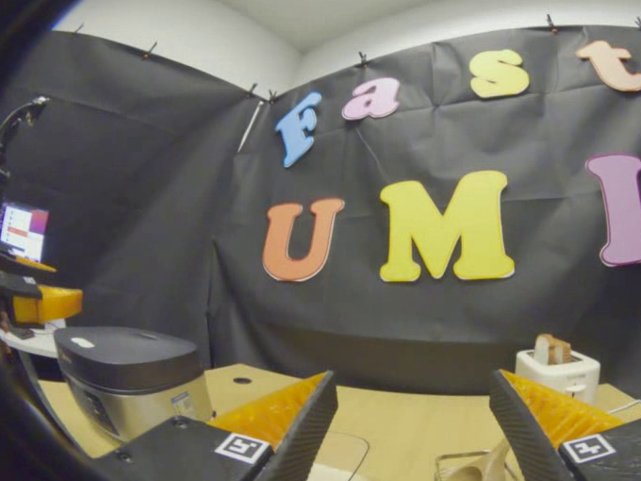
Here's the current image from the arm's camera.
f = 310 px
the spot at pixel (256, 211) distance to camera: 1.280 m
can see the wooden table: 1
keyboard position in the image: not in this picture
